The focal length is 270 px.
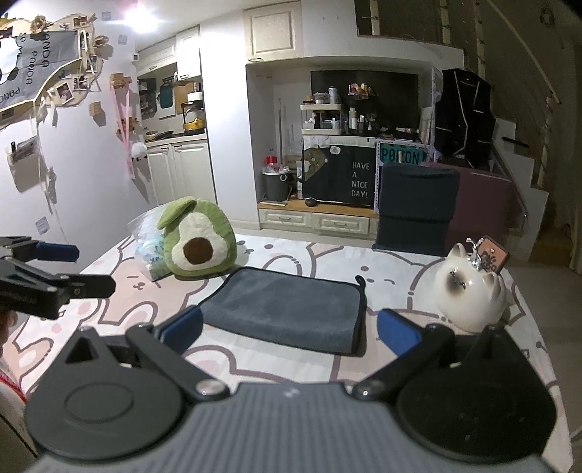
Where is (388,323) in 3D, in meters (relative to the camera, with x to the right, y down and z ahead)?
(0.047, 0.037, 0.120)

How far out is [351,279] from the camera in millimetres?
592

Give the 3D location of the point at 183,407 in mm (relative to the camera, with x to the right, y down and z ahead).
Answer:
(-23, 35, 48)

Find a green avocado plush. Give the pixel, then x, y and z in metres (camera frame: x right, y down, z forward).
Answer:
(198, 241), at (-0.212, -0.012, 0.598)

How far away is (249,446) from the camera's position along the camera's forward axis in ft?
0.127

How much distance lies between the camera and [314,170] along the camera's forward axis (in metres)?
2.244

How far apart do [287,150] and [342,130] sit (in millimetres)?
716

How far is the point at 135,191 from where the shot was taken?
118.2 cm

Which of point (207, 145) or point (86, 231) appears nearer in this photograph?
point (86, 231)

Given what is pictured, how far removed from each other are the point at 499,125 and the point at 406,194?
1241mm

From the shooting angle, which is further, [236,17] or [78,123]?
[236,17]

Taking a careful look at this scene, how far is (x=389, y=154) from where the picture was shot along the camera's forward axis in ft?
6.225

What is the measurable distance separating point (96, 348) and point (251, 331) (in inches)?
16.06

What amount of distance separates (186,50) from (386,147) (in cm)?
199.9

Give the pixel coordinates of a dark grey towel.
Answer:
[291,309]

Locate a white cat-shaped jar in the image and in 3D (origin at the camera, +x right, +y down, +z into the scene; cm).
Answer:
[471, 295], at (32.1, 8.6, 39.9)

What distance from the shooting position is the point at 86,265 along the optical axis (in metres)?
0.934

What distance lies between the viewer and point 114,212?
1.072 metres

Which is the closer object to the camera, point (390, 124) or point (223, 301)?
point (223, 301)

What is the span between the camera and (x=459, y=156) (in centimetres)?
164.0
